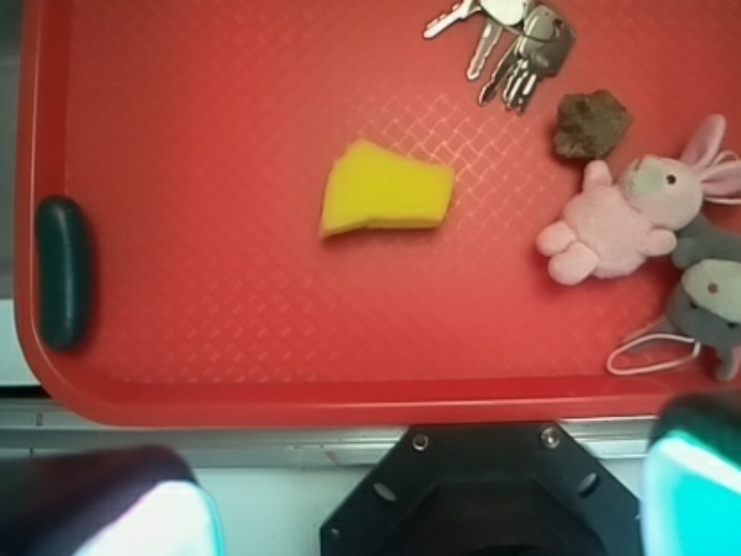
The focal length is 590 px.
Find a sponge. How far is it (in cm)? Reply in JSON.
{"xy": [385, 189], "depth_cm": 26.6}
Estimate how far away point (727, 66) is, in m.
0.29
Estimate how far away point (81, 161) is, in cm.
28.3
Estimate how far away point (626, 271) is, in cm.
26.9
